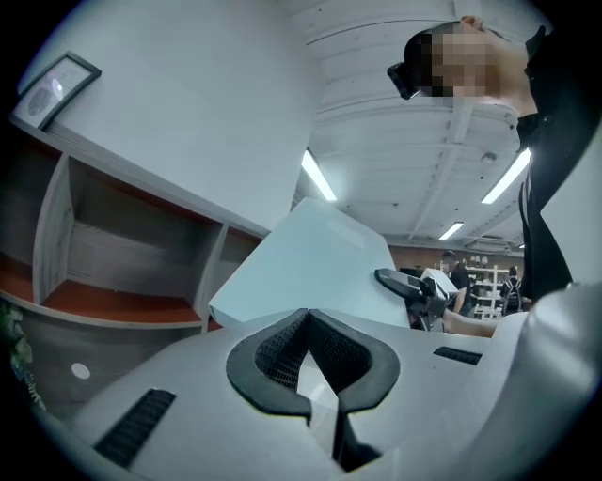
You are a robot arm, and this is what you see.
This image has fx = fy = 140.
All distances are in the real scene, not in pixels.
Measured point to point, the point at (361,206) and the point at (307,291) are 11.6 ft apart.
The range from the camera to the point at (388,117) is 3.8 ft.
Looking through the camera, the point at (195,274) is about 0.9 ft away.
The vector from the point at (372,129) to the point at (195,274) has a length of 6.9 ft.
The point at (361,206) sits 10.7 ft from the camera.
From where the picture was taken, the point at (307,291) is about 0.5 ft away.
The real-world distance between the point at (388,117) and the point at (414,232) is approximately 11.2 ft.
